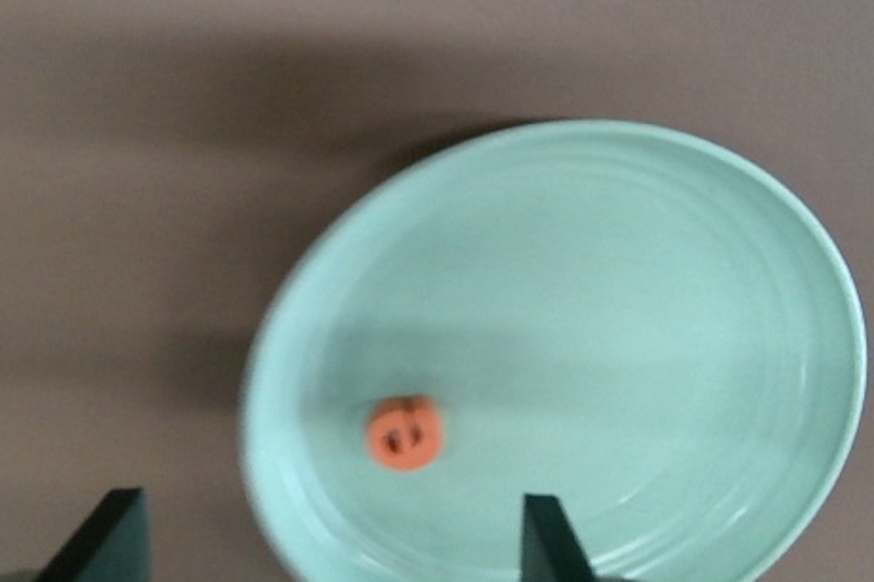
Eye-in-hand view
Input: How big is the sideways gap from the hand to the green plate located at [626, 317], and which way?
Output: right: 90 millimetres
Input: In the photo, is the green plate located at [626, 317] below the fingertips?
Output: no
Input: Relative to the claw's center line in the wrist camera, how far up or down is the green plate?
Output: up: 28 millimetres
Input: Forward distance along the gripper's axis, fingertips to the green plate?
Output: about 82 millimetres
